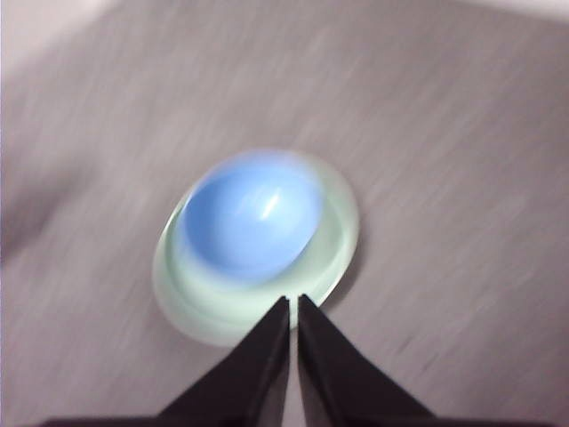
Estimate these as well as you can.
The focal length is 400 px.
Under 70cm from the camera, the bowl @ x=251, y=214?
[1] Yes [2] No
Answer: 1
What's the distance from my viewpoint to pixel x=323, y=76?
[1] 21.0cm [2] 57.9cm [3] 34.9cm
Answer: 2
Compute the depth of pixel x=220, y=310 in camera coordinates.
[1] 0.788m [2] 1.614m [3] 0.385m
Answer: 3
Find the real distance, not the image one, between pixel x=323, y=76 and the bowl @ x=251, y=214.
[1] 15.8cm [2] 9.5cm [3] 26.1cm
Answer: 3
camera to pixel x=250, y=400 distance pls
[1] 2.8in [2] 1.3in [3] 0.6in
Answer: 1
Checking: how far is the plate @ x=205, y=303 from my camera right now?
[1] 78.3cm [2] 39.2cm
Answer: 2
